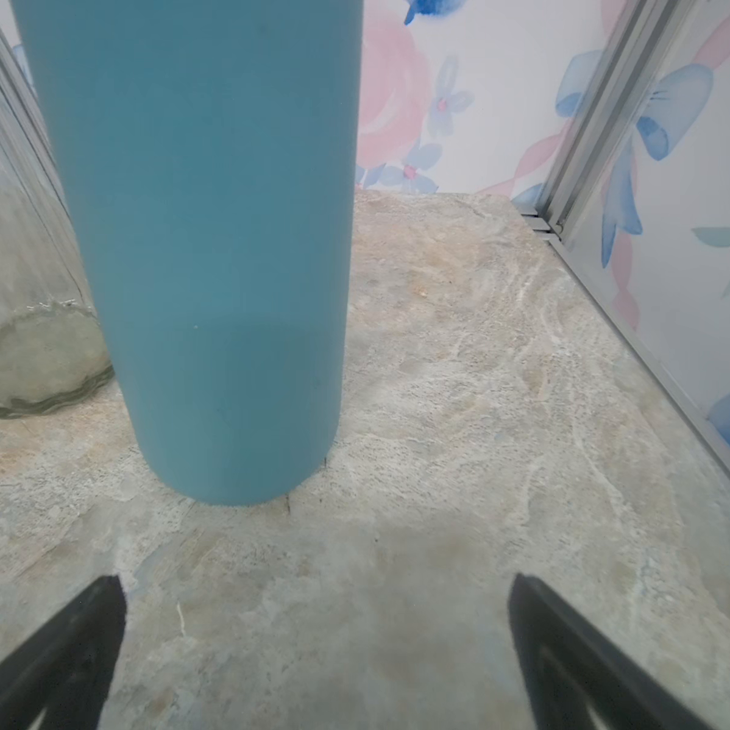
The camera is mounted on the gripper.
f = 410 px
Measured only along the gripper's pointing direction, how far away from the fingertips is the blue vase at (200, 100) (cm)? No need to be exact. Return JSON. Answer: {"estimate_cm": 4}
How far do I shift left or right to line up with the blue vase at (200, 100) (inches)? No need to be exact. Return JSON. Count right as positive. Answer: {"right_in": -1}
